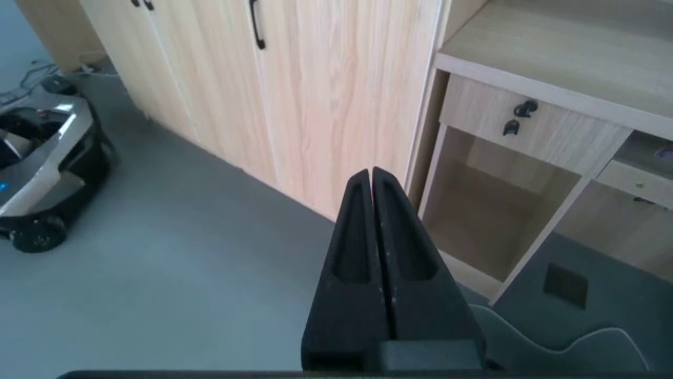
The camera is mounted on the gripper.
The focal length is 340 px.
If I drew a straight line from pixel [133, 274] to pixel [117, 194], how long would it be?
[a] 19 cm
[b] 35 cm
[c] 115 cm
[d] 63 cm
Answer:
[b]
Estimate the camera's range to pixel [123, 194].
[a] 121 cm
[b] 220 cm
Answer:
[a]
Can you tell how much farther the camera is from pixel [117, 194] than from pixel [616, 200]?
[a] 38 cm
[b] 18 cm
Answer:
[b]
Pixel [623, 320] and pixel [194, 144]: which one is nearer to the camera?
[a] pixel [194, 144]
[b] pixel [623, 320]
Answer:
[b]
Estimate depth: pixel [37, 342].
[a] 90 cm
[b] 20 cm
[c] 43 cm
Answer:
[a]
